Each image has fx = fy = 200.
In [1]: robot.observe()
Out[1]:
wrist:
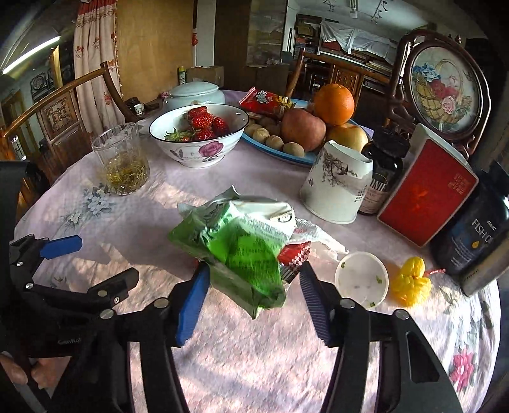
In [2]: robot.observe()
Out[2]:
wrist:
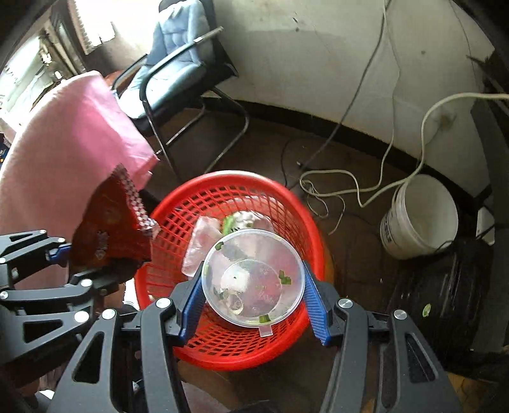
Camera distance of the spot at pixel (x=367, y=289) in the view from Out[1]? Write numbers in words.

six inches

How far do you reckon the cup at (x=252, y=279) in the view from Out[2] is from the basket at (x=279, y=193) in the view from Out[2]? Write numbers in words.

four inches

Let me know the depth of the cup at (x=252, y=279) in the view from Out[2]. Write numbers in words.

four inches

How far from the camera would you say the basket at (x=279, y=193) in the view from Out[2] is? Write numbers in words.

eight inches

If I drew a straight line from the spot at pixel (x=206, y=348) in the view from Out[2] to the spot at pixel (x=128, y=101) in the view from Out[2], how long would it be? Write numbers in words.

thirty-eight inches

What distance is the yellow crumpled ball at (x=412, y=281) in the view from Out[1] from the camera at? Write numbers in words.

six inches

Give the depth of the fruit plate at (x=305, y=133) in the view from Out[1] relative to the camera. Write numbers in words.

eleven inches

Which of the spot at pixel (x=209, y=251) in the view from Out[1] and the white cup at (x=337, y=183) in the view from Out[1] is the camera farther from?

the white cup at (x=337, y=183) in the view from Out[1]

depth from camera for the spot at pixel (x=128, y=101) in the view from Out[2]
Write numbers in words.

twenty-five inches

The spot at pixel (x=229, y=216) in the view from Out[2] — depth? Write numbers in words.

eleven inches

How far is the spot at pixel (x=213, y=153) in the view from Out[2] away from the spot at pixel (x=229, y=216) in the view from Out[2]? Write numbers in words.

thirty-three inches

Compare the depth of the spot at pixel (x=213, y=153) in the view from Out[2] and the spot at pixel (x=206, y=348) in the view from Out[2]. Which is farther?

the spot at pixel (x=213, y=153) in the view from Out[2]

